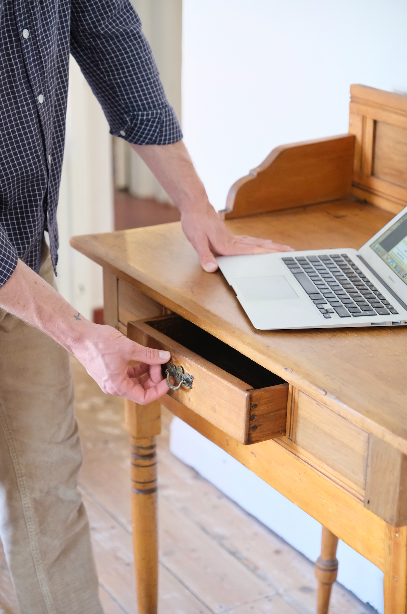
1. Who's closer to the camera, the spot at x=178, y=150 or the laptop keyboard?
The laptop keyboard
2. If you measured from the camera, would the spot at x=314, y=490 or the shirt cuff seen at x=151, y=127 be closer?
The spot at x=314, y=490
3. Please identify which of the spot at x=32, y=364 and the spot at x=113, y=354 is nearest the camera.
The spot at x=113, y=354
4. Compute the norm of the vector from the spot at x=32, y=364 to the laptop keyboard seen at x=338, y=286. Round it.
Around 2 ft
